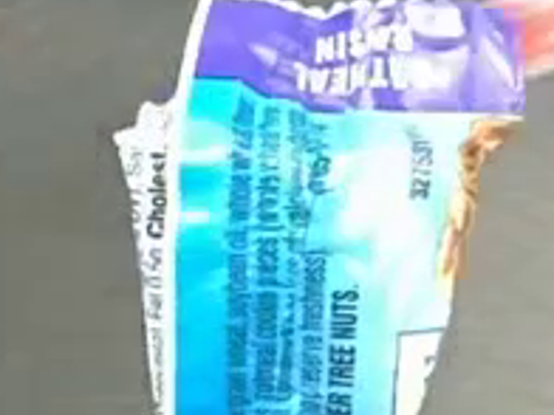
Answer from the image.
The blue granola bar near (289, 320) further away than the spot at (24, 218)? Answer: no
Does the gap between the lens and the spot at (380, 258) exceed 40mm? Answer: yes
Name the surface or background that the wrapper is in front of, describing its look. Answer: A plain grey surface
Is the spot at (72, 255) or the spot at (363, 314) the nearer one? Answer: The spot at (363, 314) is in front.
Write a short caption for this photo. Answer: Crinkled blue and purple snack wrapper
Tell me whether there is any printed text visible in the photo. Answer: Yes, there is printed text on the wrapper.
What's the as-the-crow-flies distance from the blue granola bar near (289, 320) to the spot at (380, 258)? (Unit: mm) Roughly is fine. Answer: Around 10mm.
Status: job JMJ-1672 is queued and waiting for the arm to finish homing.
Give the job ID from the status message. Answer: JMJ-1672
